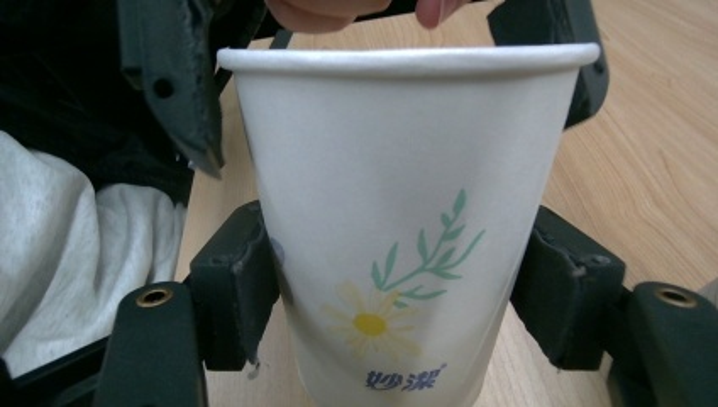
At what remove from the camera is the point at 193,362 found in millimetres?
52

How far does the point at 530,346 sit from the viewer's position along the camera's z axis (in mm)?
191

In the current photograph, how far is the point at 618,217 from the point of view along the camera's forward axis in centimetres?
23.4

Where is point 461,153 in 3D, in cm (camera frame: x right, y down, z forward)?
(1.5, -0.7, 5.3)

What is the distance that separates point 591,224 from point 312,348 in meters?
0.219

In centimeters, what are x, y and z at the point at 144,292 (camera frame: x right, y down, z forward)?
(-3.9, 1.6, 6.7)

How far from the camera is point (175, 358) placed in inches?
2.07

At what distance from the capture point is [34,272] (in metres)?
0.192

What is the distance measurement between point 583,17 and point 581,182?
0.666 ft

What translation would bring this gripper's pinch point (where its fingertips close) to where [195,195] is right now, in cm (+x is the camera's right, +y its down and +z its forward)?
(-13.5, -1.5, 17.4)

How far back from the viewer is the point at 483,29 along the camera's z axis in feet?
1.304

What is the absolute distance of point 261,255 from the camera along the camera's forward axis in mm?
78

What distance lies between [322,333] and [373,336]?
12mm

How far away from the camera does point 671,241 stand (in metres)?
0.219

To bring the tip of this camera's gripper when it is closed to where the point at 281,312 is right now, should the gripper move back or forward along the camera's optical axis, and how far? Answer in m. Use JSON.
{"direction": "forward", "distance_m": 0.105}

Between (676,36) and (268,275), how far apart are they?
460 mm

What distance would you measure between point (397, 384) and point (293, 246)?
1.49 inches

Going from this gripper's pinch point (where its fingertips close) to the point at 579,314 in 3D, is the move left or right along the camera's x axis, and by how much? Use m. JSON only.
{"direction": "right", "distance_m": 0.033}

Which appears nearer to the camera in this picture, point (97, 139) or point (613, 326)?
point (613, 326)

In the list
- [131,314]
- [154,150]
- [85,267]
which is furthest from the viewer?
[154,150]

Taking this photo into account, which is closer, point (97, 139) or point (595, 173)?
point (595, 173)

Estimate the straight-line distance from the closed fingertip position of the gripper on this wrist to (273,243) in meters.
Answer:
0.044

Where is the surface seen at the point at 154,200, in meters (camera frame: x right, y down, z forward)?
(-0.165, -0.003, 0.299)

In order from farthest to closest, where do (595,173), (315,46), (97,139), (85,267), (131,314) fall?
(315,46) > (97,139) > (595,173) > (85,267) > (131,314)

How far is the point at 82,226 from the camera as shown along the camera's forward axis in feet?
0.752

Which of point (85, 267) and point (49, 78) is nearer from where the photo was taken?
point (85, 267)

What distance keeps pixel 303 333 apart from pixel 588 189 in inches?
9.50
